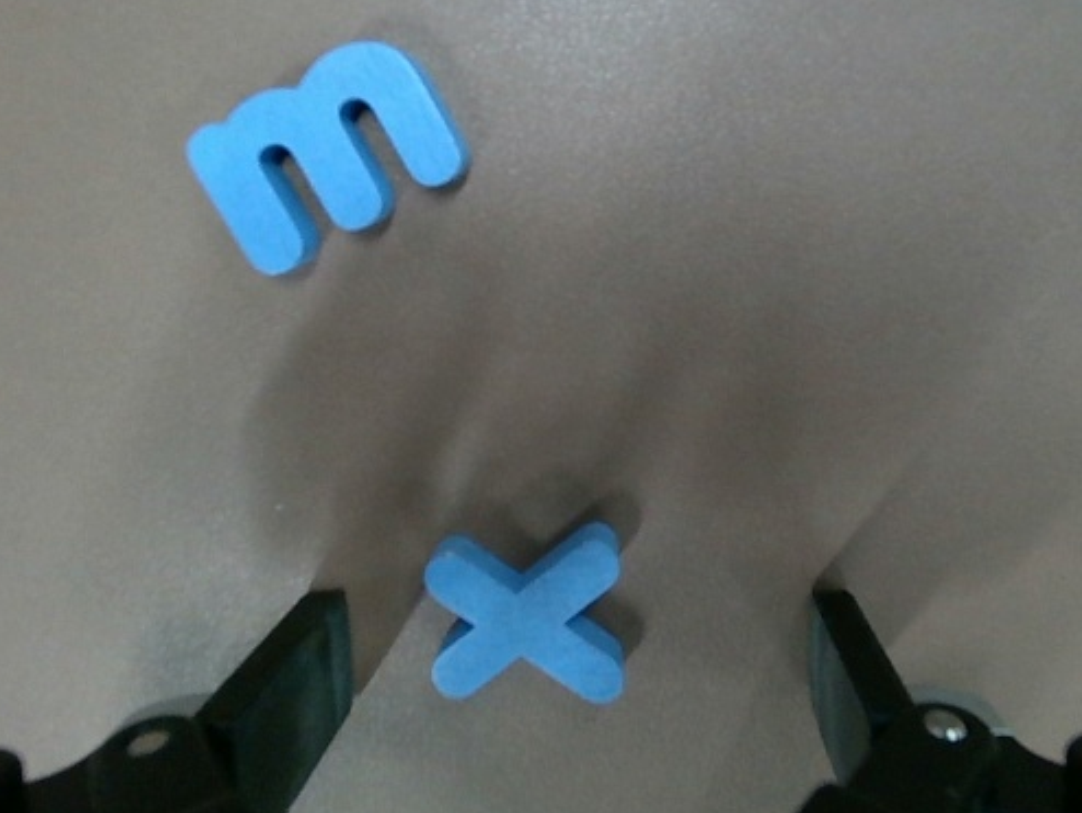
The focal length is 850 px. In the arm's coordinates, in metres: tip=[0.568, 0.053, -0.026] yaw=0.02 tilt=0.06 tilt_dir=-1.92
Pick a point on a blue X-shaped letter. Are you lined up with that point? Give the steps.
Blue X-shaped letter: pixel (515, 614)
Where the gripper would land: (579, 608)
Gap right in the image ~ -0.008 m
Gap up in the image ~ 0.014 m
Image right, in the arm's axes = (cos(yaw), sin(yaw)) = (cos(0.02), sin(0.02)) = (1.000, 0.020)
Image up, in the arm's axes = (-sin(yaw), cos(yaw)) = (-0.020, 1.000)
Move = gap right * image right + gap up * image up = -0.008 * (1.000, 0.020) + 0.014 * (-0.020, 1.000) = (-0.008, 0.014) m
Goal = tip + move = (0.568, 0.053) + (-0.008, 0.014) = (0.560, 0.067) m
Length of the move = sqrt((-0.008)**2 + 0.014**2) = 0.016 m
Lined up (within 0.02 m)? 0.016 < 0.02, so yes
